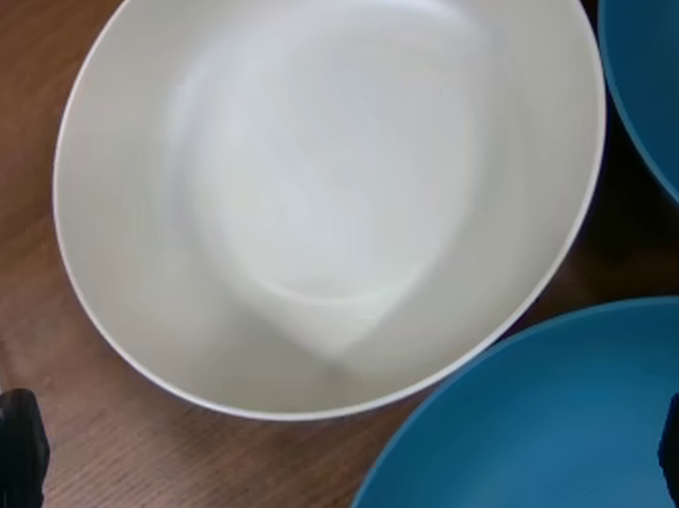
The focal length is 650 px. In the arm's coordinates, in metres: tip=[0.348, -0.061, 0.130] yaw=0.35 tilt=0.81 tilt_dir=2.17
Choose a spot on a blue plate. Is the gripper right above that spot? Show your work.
Blue plate: pixel (520, 465)
Going straight down, the gripper lands at: (458, 424)
Error right in the image ≈ 0.017 m
Error up in the image ≈ -0.012 m
Image right, in the arm's axes = (cos(yaw), sin(yaw)) = (cos(0.35), sin(0.35)) = (0.939, 0.343)
Image up, in the arm's axes = (-sin(yaw), cos(yaw)) = (-0.343, 0.939)
Move = error right * image right + error up * image up = 0.017 * (0.939, 0.343) + (-0.012) * (-0.343, 0.939) = (0.020, -0.005) m
Target = tip + move = (0.348, -0.061) + (0.020, -0.005) = (0.368, -0.066) m
Length of the move = sqrt(0.020^2 + (-0.005)^2) = 0.021 m
Lined up (within 0.02 m)? 0.021 >= 0.02, so no
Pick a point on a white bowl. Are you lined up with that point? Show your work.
White bowl: pixel (333, 122)
Going straight down, the gripper lands at: (458, 424)
Error right in the image ≈ -0.053 m
Error up in the image ≈ 0.120 m
Image right, in the arm's axes = (cos(yaw), sin(yaw)) = (cos(0.35), sin(0.35)) = (0.939, 0.343)
Image up, in the arm's axes = (-sin(yaw), cos(yaw)) = (-0.343, 0.939)
Move = error right * image right + error up * image up = -0.053 * (0.939, 0.343) + 0.120 * (-0.343, 0.939) = (-0.091, 0.095) m
Target = tip + move = (0.348, -0.061) + (-0.091, 0.095) = (0.257, 0.034) m
Length of the move = sqrt((-0.091)^2 + 0.095^2) = 0.132 m
Lined up (within 0.02 m)? 0.132 >= 0.02, so no
